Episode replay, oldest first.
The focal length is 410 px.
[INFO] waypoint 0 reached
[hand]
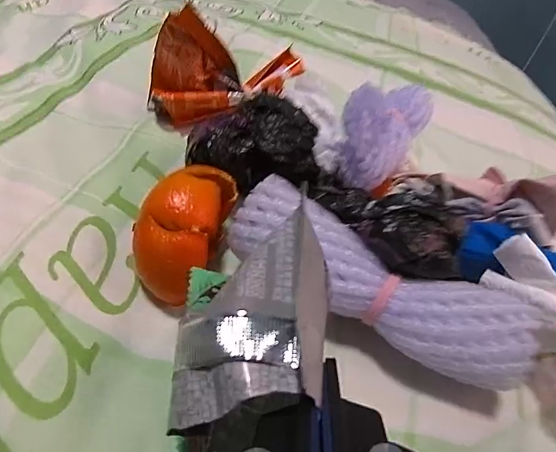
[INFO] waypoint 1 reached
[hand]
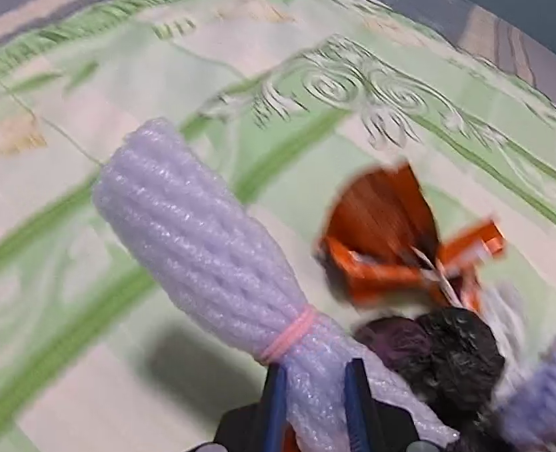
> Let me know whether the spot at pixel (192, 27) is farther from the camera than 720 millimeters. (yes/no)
no
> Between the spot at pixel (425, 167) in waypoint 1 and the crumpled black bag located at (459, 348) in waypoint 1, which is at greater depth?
the spot at pixel (425, 167) in waypoint 1
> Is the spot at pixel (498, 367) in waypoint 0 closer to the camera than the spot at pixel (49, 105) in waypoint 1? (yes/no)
yes
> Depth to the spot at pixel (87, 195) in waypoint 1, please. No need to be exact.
249 millimeters
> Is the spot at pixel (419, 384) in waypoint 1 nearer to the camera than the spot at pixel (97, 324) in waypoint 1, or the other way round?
the spot at pixel (419, 384) in waypoint 1
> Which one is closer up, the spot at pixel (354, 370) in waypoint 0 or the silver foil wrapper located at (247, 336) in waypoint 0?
the silver foil wrapper located at (247, 336) in waypoint 0
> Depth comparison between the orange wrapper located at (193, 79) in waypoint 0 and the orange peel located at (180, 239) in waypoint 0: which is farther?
the orange wrapper
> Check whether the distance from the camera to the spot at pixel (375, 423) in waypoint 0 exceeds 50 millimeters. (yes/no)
yes
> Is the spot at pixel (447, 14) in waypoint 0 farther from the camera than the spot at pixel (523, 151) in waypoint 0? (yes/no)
yes
